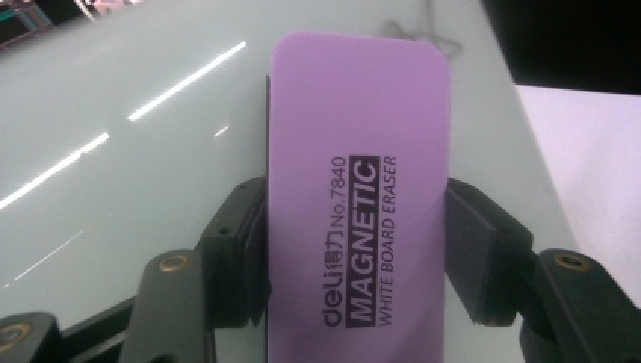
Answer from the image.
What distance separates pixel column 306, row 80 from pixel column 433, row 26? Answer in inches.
3.5 in
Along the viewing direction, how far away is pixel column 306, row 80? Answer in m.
0.082 m
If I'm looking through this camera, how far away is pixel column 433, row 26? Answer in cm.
14.0 cm
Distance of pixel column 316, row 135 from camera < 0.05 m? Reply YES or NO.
NO
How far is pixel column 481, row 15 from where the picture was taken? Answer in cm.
15.3 cm
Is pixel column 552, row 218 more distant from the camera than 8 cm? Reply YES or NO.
YES
